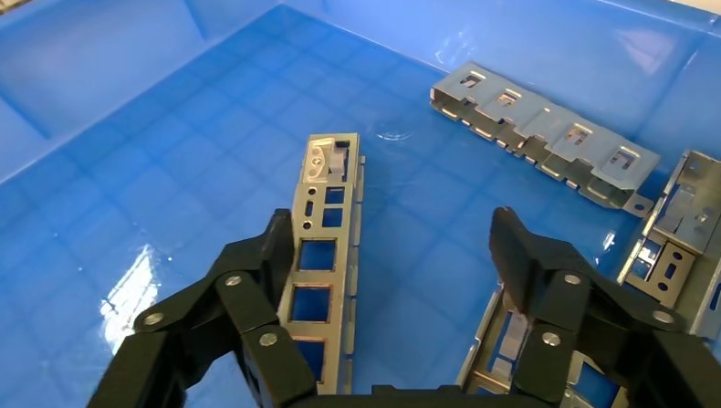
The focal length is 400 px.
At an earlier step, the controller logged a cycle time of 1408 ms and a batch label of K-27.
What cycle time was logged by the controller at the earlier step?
The logged cycle time was 1408 ms.
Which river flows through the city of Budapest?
The Danube flows through Budapest.
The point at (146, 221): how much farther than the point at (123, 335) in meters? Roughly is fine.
0.04 m
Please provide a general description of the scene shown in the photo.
The photo looks into a blue plastic bin holding several metal parts with rectangular cutouts and small tabs. Two black jointed fingers extend into view from the bottom edge. Light reflects off the shiny blue surface in several places.
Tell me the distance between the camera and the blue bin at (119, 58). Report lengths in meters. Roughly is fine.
0.27 m
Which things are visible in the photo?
A blue plastic bin, several metal parts with cutouts, and a black gripper are visible.
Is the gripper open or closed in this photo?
It is open.
